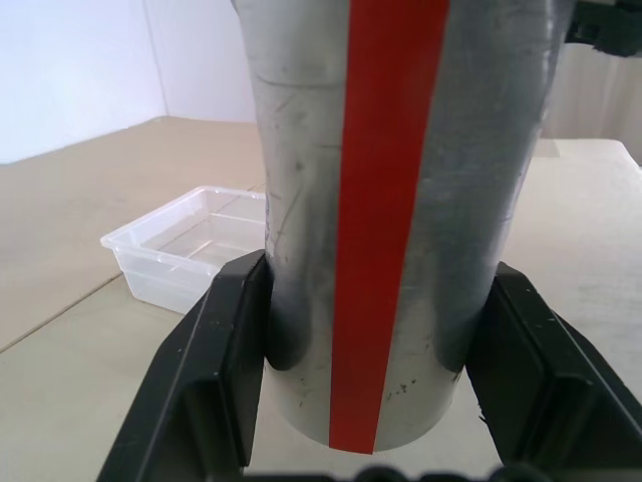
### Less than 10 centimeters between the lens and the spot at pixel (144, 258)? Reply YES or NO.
NO

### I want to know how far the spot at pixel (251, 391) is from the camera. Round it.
7 centimeters

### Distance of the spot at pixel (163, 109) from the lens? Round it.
82 centimeters

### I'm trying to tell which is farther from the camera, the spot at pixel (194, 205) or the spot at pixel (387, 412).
the spot at pixel (194, 205)

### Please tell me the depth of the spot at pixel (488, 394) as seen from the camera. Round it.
8 centimeters

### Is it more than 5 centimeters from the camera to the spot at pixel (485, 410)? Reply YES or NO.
YES

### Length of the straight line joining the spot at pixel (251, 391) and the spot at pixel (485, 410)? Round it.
5 centimeters

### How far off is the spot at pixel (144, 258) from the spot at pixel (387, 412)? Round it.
20 centimeters

